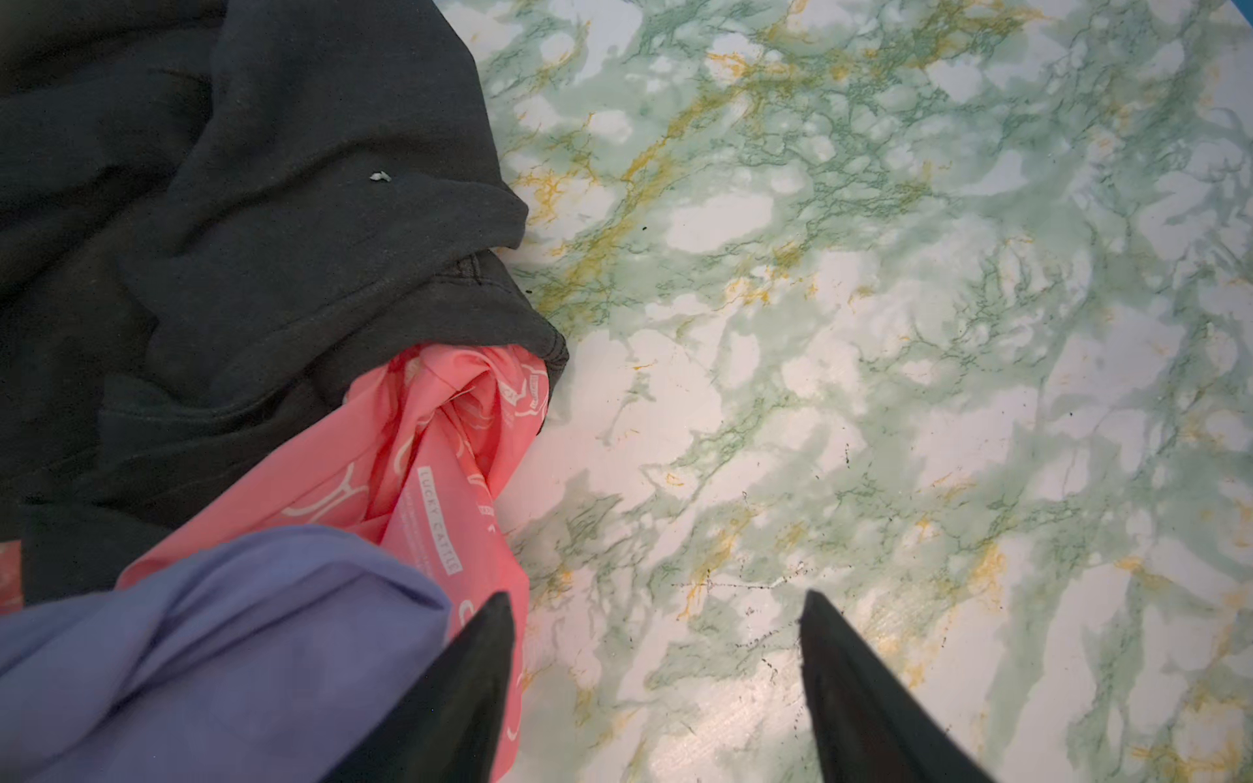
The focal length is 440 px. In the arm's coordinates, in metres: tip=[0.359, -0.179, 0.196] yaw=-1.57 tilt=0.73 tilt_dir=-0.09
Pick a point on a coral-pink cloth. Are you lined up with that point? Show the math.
Coral-pink cloth: pixel (398, 471)
Going straight down, the gripper lands at: (624, 533)
Offset right in the picture ≈ -0.086 m
Offset up in the picture ≈ 0.031 m
Picture right, in the arm's axes = (cos(yaw), sin(yaw)) = (cos(-1.57), sin(-1.57)) = (0.001, -1.000)
Picture up, in the arm's axes = (-sin(yaw), cos(yaw)) = (1.000, 0.001)
Move = offset right · picture right + offset up · picture up = -0.086 · (0.001, -1.000) + 0.031 · (1.000, 0.001) = (0.031, 0.086) m
New position = tip + move = (0.359, -0.179) + (0.031, 0.086) = (0.390, -0.093) m
Length of the move = √(0.031² + 0.086²) = 0.091 m
Lined up (within 0.02 m)? 0.091 ≥ 0.02, so no
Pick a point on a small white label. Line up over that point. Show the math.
Small white label: pixel (446, 550)
Going straight down, the gripper lands at: (624, 533)
Offset right in the picture ≈ -0.067 m
Offset up in the picture ≈ 0.005 m (as if seen from straight overhead; perspective puts the point's pixel below the landing spot)
Picture right, in the arm's axes = (cos(yaw), sin(yaw)) = (cos(-1.57), sin(-1.57)) = (0.001, -1.000)
Picture up, in the arm's axes = (-sin(yaw), cos(yaw)) = (1.000, 0.001)
Move = offset right · picture right + offset up · picture up = -0.067 · (0.001, -1.000) + 0.005 · (1.000, 0.001) = (0.005, 0.067) m
New position = tip + move = (0.359, -0.179) + (0.005, 0.067) = (0.364, -0.112) m
Length of the move = √(0.005² + 0.067²) = 0.067 m
Lined up before the move (within 0.02 m)? 0.067 ≥ 0.02, so no
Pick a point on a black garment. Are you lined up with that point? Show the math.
Black garment: pixel (219, 273)
Going straight down, the gripper lands at: (624, 533)
Offset right in the picture ≈ -0.155 m
Offset up in the picture ≈ 0.098 m
Picture right, in the arm's axes = (cos(yaw), sin(yaw)) = (cos(-1.57), sin(-1.57)) = (0.001, -1.000)
Picture up, in the arm's axes = (-sin(yaw), cos(yaw)) = (1.000, 0.001)
Move = offset right · picture right + offset up · picture up = -0.155 · (0.001, -1.000) + 0.098 · (1.000, 0.001) = (0.098, 0.155) m
New position = tip + move = (0.359, -0.179) + (0.098, 0.155) = (0.457, -0.024) m
Length of the move = √(0.098² + 0.155²) = 0.183 m
Lined up (within 0.02 m)? 0.183 ≥ 0.02, so no
